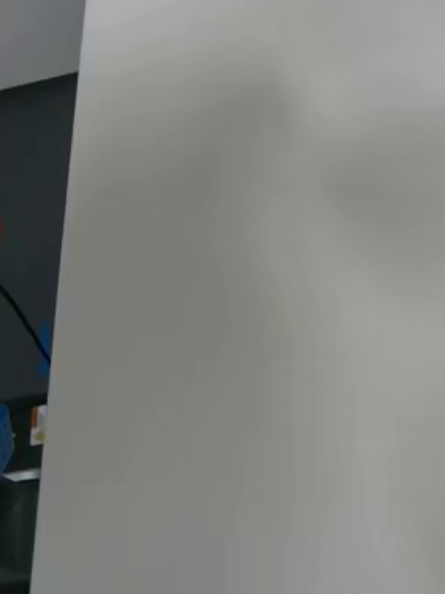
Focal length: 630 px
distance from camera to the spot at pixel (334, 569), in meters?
0.375 m
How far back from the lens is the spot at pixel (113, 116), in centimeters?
62.6 cm
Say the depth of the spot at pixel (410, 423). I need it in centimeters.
41.4 cm
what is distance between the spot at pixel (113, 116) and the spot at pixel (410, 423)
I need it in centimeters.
41.5 cm
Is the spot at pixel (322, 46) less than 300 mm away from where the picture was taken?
no
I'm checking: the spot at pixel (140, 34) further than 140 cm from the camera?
no
